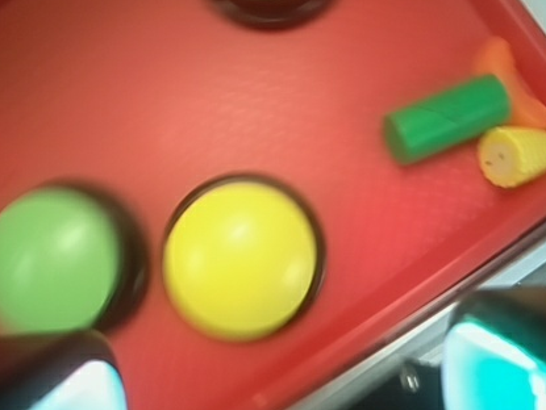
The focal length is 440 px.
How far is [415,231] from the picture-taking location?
0.785ft

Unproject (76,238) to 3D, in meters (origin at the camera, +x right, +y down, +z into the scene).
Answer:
(-0.095, 0.016, 0.212)

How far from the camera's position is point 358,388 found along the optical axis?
0.724 feet

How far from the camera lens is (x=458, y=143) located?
242mm

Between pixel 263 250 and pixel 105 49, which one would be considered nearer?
pixel 263 250

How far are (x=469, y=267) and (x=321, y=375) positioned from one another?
9.6 cm

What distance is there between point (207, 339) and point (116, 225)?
7.8 cm

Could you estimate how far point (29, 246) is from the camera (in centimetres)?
21.0

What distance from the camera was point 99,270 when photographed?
0.21 meters

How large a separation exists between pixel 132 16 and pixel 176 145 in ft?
0.28

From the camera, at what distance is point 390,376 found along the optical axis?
0.22m

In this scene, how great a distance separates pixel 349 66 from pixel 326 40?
0.067 feet

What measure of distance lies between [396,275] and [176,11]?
199 millimetres

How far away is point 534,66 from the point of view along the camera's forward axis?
0.24 meters

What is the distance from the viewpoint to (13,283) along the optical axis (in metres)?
0.21

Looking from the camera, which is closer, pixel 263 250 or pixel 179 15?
pixel 263 250

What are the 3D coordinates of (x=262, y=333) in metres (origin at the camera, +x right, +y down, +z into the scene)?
(-0.005, 0.063, 0.212)

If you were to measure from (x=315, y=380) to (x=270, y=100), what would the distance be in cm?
15.5

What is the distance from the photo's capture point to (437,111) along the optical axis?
22.1 cm

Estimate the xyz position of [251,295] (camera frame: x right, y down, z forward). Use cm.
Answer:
(-1.0, 4.3, 20.8)
